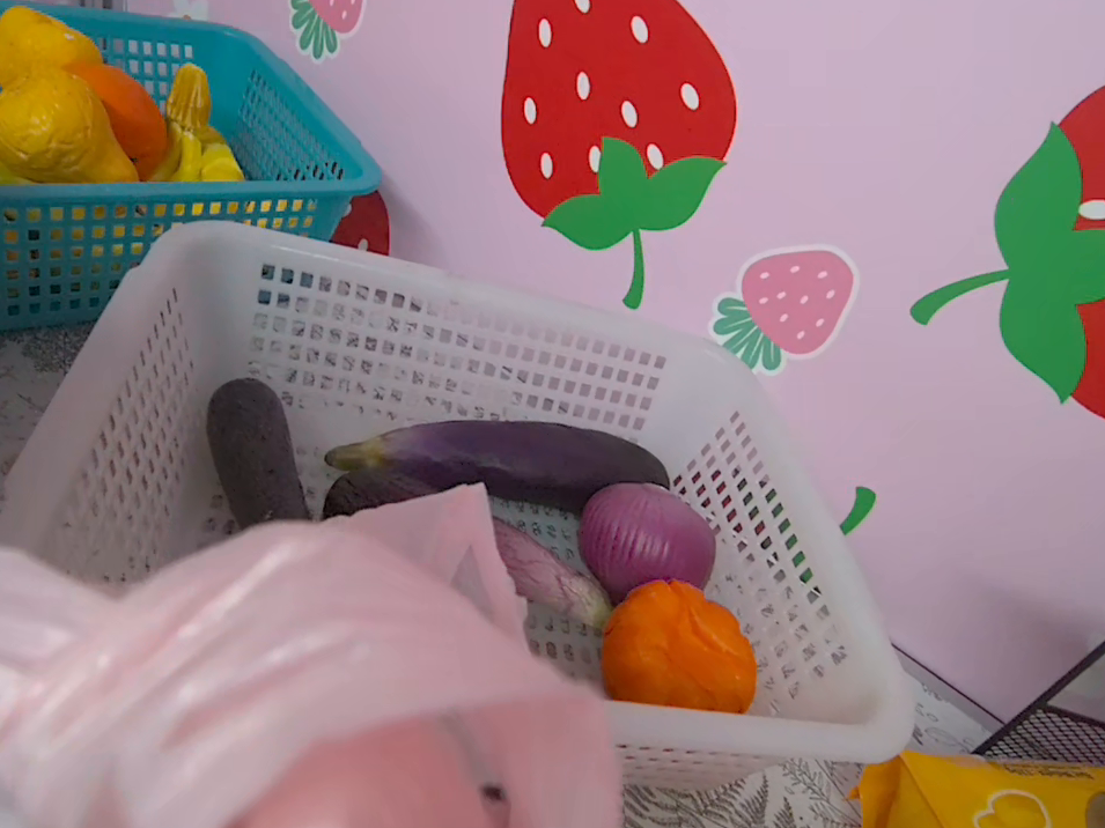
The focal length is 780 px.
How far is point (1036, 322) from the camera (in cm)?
42.4
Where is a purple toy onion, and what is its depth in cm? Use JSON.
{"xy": [641, 538], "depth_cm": 40.0}
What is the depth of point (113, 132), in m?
0.507
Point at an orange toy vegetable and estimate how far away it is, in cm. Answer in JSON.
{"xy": [680, 653], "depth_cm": 35.6}
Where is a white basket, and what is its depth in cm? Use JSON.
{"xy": [387, 345], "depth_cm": 46.1}
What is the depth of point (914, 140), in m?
0.426
